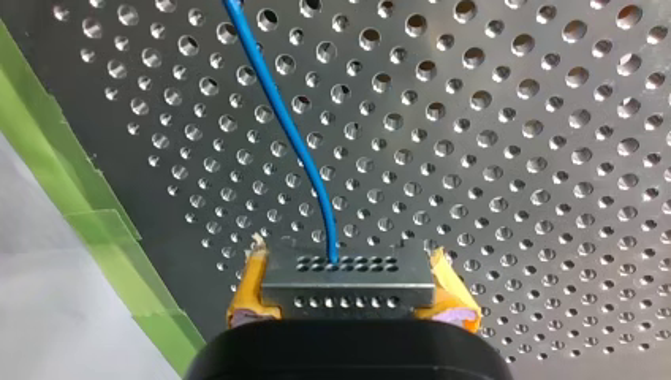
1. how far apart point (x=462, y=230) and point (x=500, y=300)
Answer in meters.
0.062
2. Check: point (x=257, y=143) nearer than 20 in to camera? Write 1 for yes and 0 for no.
1
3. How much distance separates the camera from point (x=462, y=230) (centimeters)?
26.2
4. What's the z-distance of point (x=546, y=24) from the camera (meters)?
0.193
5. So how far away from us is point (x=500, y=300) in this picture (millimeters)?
292
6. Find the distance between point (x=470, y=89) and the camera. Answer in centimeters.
21.3
